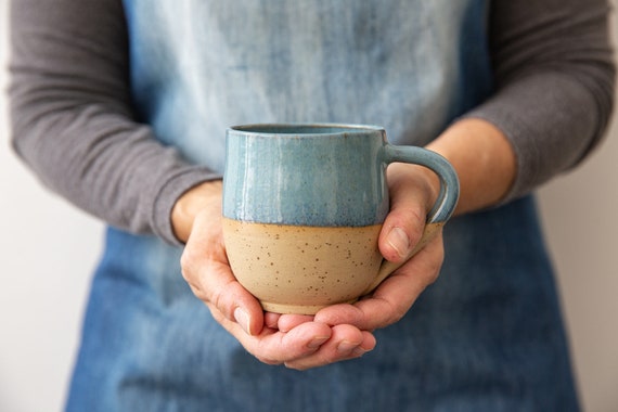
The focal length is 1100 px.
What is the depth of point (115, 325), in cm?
77.2
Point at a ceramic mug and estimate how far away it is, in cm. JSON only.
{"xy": [314, 210], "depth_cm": 54.3}
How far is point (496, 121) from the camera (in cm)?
69.5
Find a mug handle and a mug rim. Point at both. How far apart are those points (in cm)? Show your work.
Mug handle: at (438, 207), depth ~ 56.8 cm
Mug rim: at (304, 129), depth ~ 59.5 cm
Gap across the image ~ 8.1 cm
Depth gap = 59.5 - 56.8 = 2.7 cm
Total distance = sqrt(gap across the image**2 + depth gap**2) = sqrt(8.1**2 + 2.7**2) = 8.5 cm
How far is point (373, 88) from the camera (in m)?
0.719
